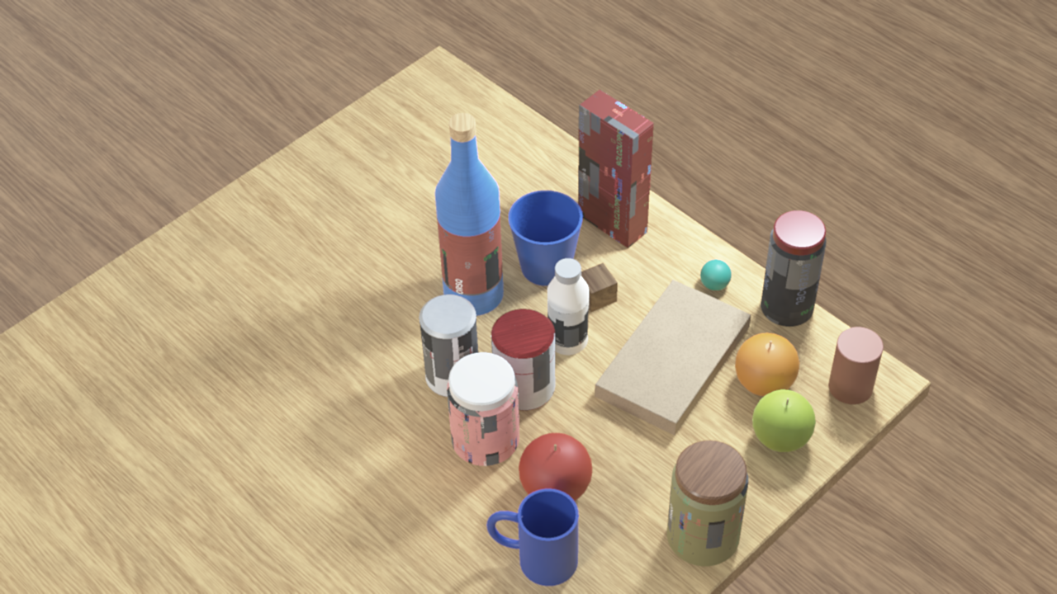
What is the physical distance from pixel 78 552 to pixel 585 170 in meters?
0.771

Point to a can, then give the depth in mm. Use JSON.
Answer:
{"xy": [527, 354], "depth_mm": 1876}

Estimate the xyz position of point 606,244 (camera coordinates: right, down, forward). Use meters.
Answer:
(0.101, -0.068, 2.126)

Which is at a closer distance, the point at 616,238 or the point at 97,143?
the point at 616,238

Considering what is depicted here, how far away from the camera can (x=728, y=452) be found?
174.8 centimetres

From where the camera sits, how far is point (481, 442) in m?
1.866

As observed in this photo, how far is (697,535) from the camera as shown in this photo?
176.6cm

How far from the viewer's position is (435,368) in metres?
1.932

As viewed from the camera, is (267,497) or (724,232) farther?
(724,232)

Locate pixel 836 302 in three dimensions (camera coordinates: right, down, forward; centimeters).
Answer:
(59.2, 1.0, 315.1)

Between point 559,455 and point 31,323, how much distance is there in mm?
714

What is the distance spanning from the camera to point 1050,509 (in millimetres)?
2846

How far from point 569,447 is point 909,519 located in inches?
47.17

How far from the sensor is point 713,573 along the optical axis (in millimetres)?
1813

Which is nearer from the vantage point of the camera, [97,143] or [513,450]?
[513,450]

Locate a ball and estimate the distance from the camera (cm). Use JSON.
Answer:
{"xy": [716, 275], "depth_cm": 204.4}

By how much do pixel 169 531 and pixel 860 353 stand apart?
0.820 metres

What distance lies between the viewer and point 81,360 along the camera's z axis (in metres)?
2.020

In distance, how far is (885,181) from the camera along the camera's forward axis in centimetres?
335.4
